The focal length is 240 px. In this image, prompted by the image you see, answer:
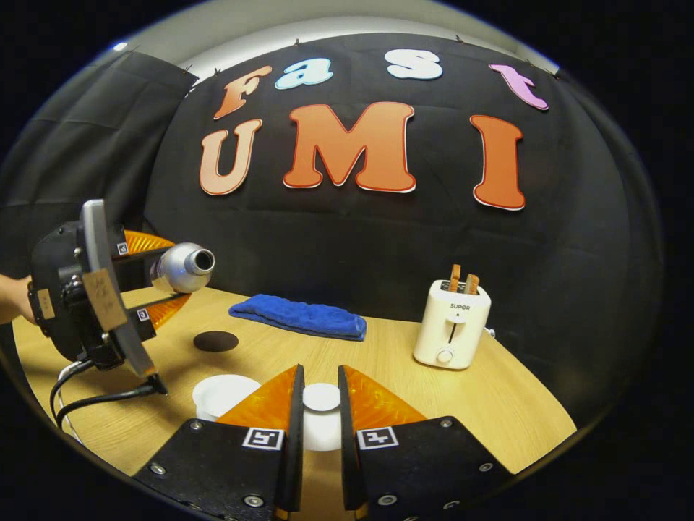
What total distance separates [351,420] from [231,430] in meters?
0.053

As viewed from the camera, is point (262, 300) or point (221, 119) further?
point (221, 119)

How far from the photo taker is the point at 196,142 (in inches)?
28.57

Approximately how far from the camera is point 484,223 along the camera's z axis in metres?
0.483

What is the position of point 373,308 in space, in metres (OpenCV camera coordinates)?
(0.076, 0.151, 0.631)

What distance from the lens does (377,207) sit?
1.865 ft

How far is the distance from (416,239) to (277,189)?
427 millimetres

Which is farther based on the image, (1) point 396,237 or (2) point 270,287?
(2) point 270,287

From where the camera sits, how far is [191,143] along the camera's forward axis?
0.736m

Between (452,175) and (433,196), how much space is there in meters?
0.081

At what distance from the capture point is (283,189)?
0.636 metres

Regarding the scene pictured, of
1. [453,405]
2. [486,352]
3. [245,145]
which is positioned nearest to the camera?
[453,405]

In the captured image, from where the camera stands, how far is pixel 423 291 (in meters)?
0.582

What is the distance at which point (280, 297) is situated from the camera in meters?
0.662

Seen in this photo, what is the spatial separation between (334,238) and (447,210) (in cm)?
30.6

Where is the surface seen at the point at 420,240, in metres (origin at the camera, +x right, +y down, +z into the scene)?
(0.183, -0.056, 0.553)

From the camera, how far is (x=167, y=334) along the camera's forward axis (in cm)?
36.8
